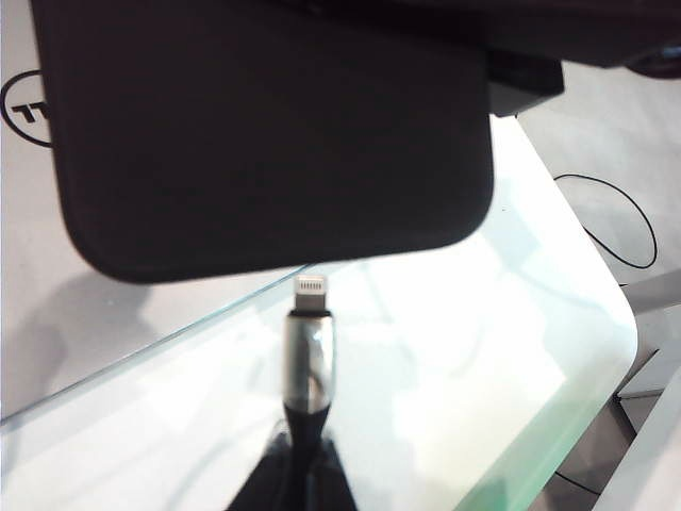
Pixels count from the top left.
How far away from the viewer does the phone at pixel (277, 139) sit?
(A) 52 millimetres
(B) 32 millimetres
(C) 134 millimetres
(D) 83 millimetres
D
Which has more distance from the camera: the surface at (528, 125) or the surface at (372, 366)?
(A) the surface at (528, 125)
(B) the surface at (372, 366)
A
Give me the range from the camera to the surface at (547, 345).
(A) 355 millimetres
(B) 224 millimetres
A
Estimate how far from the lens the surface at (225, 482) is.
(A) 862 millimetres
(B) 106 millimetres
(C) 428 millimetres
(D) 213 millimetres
D
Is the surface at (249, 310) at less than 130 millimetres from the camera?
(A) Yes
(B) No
B
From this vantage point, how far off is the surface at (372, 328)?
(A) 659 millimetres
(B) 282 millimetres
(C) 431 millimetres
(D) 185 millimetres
B
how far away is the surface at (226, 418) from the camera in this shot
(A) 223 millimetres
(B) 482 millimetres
A
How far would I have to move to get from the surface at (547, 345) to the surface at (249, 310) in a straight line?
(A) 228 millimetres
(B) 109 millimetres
A
